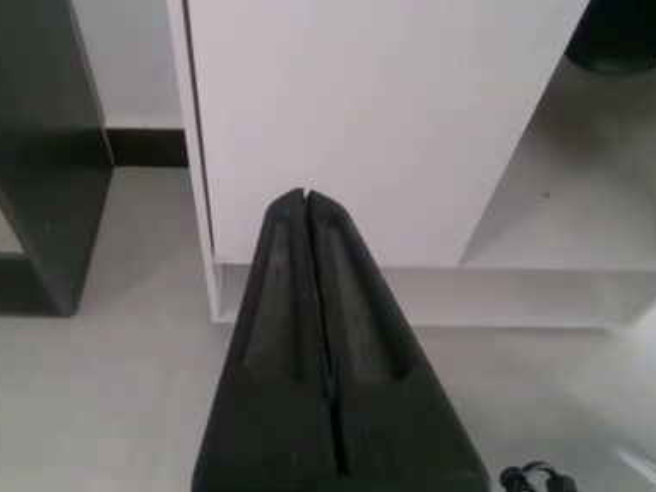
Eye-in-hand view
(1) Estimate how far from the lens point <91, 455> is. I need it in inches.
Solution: Approx. 23 inches
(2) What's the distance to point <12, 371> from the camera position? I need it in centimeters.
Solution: Approx. 62 centimeters
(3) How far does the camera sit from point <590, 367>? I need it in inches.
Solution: Approx. 28 inches
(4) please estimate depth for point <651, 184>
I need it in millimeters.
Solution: Approx. 666 millimeters
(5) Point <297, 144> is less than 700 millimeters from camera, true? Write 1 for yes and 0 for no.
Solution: 1
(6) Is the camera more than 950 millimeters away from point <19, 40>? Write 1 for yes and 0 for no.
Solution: 0
